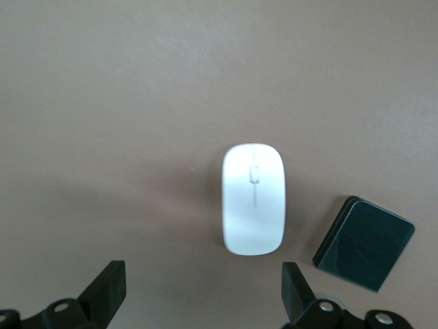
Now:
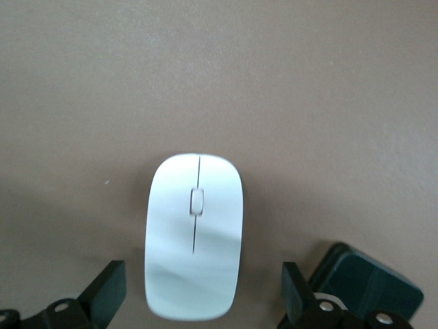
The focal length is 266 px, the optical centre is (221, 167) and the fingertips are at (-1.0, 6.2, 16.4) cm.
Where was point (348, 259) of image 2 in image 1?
[358, 205]
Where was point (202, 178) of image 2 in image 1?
[256, 159]
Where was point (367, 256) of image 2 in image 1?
[373, 204]
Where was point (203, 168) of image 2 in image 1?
[256, 152]
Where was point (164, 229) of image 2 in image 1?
[235, 194]
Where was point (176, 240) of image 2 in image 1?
[243, 201]
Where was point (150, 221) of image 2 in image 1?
[224, 190]
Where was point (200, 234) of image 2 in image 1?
[258, 195]
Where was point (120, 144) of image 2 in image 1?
[197, 142]
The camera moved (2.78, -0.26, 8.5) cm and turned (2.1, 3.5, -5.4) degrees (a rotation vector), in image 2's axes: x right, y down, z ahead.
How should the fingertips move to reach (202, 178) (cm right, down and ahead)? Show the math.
In image 1: (256, 159)
Lens distortion: small
With the camera's turn undone = (256, 159) rotated by (-2.1, -3.5, 5.4) degrees = (240, 171)
Parallax in x = 240 - 202 = 38 px
Pixels from centre = 240 - 221 = 19 px
Depth = (focal length × move right - pixels from centre × move ahead) / parallax = (266 × 2.78 - 19 × 8.5) / 38 = (739.48 - 161.5) / 38 = 577.98 / 38 = 15.2 cm
Right of the camera = (x - centre x) × depth / focal length = (202 - 221) × 15.2 / 266 = -1.1 cm
Down from the camera = (y - centre y) × depth / focal length = (178 - 167) × 15.2 / 266 = 0.6 cm
From the fingertips = (right, down, depth) - fingertips = (-1.1, 0.6, 15.2) - (-1.0, 6.2, 16.4) = (-0.1, -5.6, -1.2) cm
Between the fingers? no
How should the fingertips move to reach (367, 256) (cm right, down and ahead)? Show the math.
In image 1: (373, 204)
Lens distortion: small
With the camera's turn undone = (373, 204) rotated by (-2.1, -3.5, 5.4) degrees = (349, 226)
Parallax in y = 226 - 256 = -30 px
Pixels from centre = 226 - 167 = 59 px
Depth = (focal length × move down - pixels from centre × move ahead) / parallax = (266 × (-0.26) - 59 × 8.5) / (-30) = (-69.16 - 501.5) / (-30) = -570.66 / (-30) = 19.0 cm
Right of the camera ≈ 10.6 cm
Down from the camera ≈ 6.4 cm
From the fingertips = (right, down, depth) - fingertips = (10.6, 6.4, 19.0) - (-1.0, 6.2, 16.4) = (11.6, 0.2, 2.6) cm
Between the fingers? no
